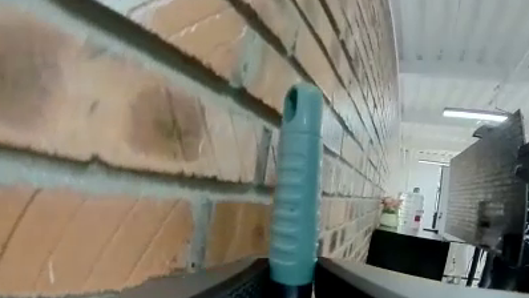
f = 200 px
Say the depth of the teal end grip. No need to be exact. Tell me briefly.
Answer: The depth is 4 inches.
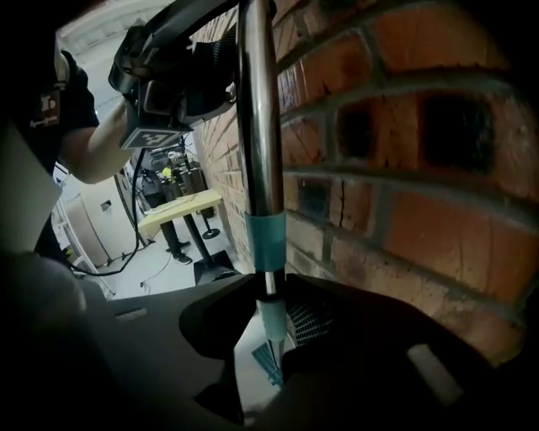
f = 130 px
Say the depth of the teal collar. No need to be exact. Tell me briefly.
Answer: The depth is 3 inches.
